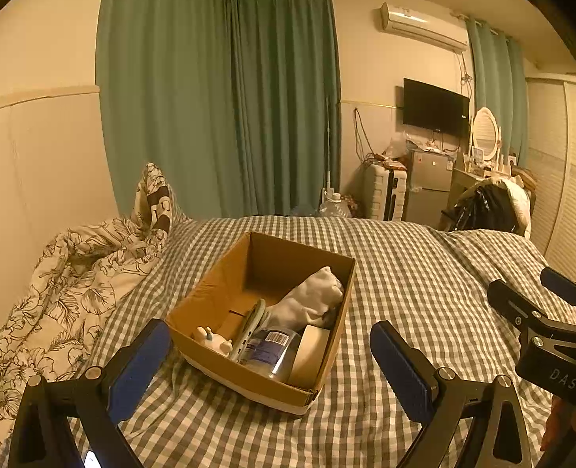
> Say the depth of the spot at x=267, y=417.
22.8cm
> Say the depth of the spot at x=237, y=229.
62.6cm
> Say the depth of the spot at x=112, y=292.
33.8cm
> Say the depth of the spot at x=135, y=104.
69.8cm
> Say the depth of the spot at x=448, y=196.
163.5cm
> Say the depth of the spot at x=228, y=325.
35.1cm
